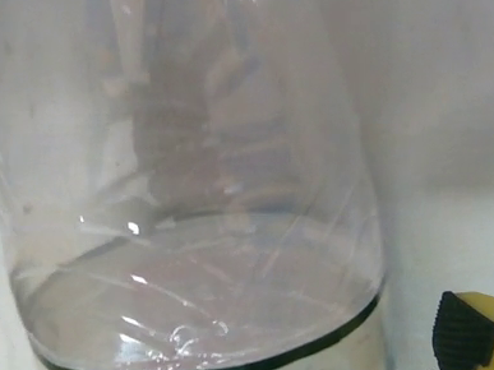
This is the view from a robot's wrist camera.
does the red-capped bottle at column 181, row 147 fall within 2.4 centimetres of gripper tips No
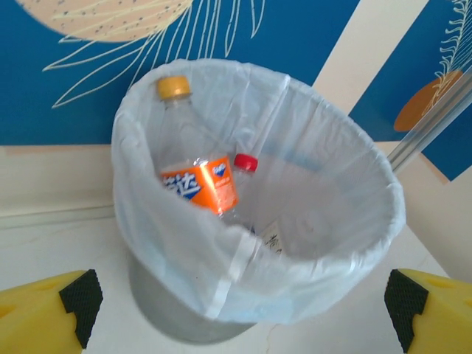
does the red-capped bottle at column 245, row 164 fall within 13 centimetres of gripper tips No
